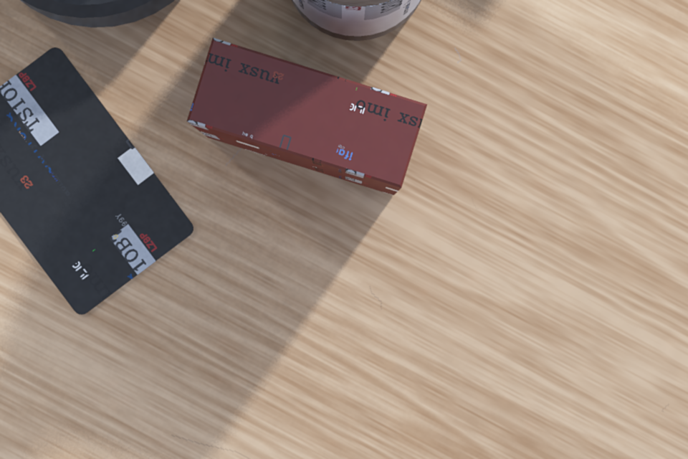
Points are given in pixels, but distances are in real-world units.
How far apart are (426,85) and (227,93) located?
111 mm

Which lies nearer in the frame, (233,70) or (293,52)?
(233,70)

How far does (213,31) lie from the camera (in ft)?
2.075

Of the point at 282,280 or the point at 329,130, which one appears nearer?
the point at 329,130

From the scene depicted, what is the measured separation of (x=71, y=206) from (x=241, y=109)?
11.4 cm

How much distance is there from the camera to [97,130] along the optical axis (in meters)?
0.631

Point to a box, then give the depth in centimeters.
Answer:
(306,117), 54.5 centimeters

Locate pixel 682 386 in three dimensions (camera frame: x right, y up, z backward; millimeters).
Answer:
(125, -58, -631)

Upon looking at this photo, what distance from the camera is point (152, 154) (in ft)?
2.073

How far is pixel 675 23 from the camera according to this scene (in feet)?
2.075

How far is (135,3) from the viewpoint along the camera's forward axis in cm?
60.0

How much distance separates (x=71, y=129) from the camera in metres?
0.631

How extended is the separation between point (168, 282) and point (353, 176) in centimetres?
10.0

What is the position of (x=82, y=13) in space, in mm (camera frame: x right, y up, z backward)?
(-92, 76, -600)

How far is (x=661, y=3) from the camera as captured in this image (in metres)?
0.632

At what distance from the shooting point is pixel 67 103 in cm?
63.1

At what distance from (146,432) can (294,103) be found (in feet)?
0.507
